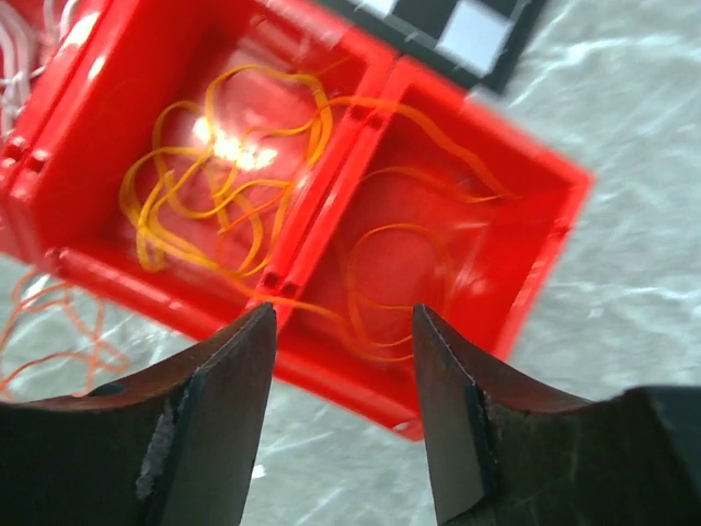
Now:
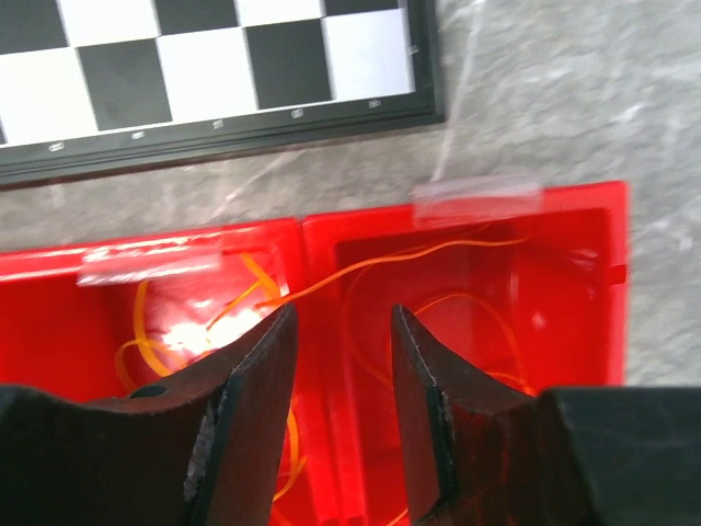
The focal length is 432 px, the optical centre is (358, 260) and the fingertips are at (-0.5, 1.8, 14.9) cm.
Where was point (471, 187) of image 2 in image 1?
[506, 111]
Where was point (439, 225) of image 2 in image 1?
[475, 122]
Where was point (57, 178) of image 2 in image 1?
out of view
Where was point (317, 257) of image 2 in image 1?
[387, 97]
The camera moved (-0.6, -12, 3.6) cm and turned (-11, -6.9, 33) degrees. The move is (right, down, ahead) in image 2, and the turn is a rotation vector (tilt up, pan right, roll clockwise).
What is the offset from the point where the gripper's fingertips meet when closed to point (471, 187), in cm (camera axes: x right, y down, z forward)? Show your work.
Same point in image 1: (506, 111)
Lens distortion: small
With the camera's turn undone = (506, 111) rotated by (11, 6.9, -33) degrees = (435, -78)
Shift in y = -78 - 187 = -265 px
Pixels from centre = -78 - 260 = -338 px
Depth = (focal length · move down - pixels from centre · move ahead) / shift = (432 · (-12) - (-338) · 3.6) / (-265) = (-5184 - (-1216.8)) / (-265) = -3967.2 / (-265) = 15.0 cm
Right of the camera = (x - centre x) · depth / focal length = (471 - 358) · 15.0 / 432 = 3.9 cm
Down from the camera = (y - centre y) · depth / focal length = (187 - 260) · 15.0 / 432 = -2.5 cm
Offset = (right, down, depth) - fingertips = (3.9, -2.5, 15.0) - (-0.5, 1.8, 14.9) = (4.4, -4.3, 0.1) cm
Would the fingertips close on that exact spot? no
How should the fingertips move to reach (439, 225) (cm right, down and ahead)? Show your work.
Same point in image 1: (475, 122)
Lens distortion: small
With the camera's turn undone = (475, 122) rotated by (11, 6.9, -33) degrees = (411, -43)
Shift in y = -43 - 225 = -268 px
Pixels from centre = -43 - 260 = -303 px
Depth = (focal length · move down - pixels from centre · move ahead) / shift = (432 · (-12) - (-303) · 3.6) / (-268) = (-5184 - (-1090.8)) / (-268) = -4093.2 / (-268) = 15.3 cm
Right of the camera = (x - centre x) · depth / focal length = (439 - 358) · 15.3 / 432 = 2.9 cm
Down from the camera = (y - centre y) · depth / focal length = (225 - 260) · 15.3 / 432 = -1.2 cm
Offset = (right, down, depth) - fingertips = (2.9, -1.2, 15.3) - (-0.5, 1.8, 14.9) = (3.4, -3.0, 0.4) cm
Would the fingertips close on that exact spot? no
